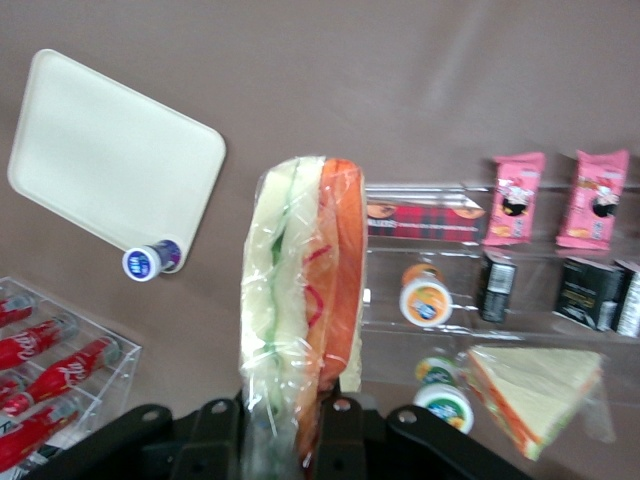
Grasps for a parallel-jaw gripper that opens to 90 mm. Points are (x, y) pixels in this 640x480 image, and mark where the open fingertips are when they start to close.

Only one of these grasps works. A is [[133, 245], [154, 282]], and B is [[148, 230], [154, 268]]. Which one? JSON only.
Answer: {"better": "A", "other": "finger_hits_object"}

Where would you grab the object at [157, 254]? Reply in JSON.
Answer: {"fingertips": [[142, 239], [159, 281]]}

